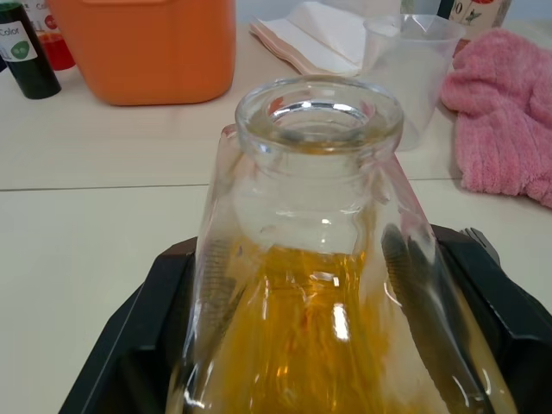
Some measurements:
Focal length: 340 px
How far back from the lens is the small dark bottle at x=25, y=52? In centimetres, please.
The depth is 34.2 centimetres.
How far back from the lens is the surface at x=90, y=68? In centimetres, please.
The depth is 32.0 centimetres.
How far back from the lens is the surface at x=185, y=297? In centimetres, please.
The depth is 6.7 centimetres.
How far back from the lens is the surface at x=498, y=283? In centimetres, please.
The depth is 6.5 centimetres.
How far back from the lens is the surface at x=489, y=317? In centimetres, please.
The depth is 6.2 centimetres.
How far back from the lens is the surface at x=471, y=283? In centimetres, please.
The depth is 6.6 centimetres.
